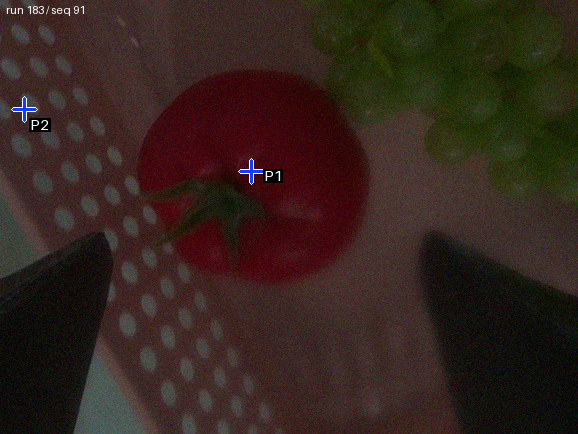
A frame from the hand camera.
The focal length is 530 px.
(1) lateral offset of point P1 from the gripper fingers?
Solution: left 4 millimetres
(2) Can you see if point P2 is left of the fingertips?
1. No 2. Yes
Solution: 2. Yes
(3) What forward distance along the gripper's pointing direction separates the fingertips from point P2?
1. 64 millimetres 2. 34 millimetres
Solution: 1. 64 millimetres
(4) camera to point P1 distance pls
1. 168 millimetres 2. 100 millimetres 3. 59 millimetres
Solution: 1. 168 millimetres
